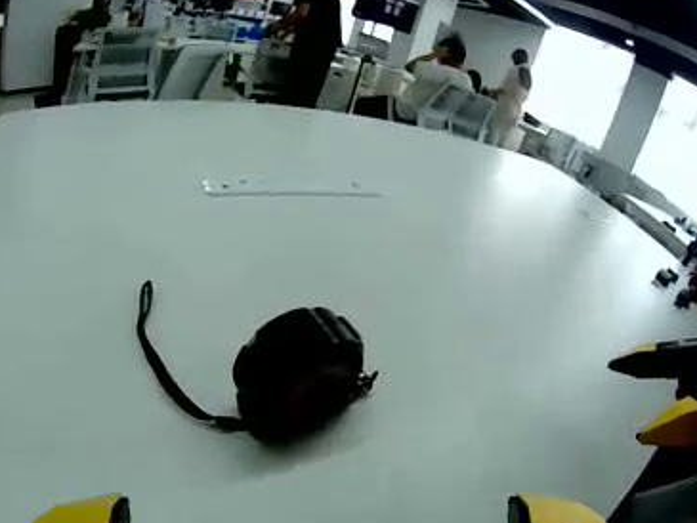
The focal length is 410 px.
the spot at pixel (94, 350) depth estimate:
26.9 cm
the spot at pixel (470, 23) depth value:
600.3 cm
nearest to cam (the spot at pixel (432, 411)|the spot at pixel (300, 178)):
The spot at pixel (432, 411)
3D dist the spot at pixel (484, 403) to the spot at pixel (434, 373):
5.5 cm
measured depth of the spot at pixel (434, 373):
35.6 cm
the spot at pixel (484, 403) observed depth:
33.8 cm
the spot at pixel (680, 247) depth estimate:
193.9 cm
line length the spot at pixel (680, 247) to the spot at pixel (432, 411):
263.7 cm
